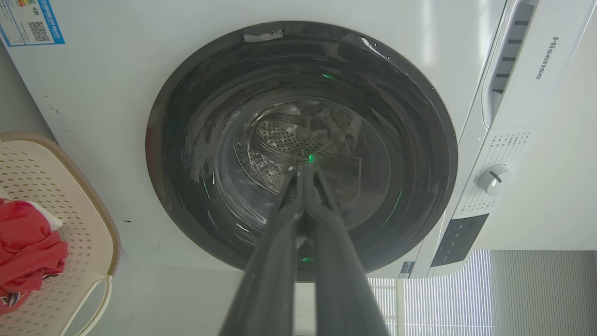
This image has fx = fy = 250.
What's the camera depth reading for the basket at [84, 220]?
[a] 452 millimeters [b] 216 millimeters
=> a
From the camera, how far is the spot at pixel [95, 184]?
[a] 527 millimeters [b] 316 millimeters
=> a
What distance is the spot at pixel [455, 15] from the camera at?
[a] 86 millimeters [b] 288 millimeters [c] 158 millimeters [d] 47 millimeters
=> b
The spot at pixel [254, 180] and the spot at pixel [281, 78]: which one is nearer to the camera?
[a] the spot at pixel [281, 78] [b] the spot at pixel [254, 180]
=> a
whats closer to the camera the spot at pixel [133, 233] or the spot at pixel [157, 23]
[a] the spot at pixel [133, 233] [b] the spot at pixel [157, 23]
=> b
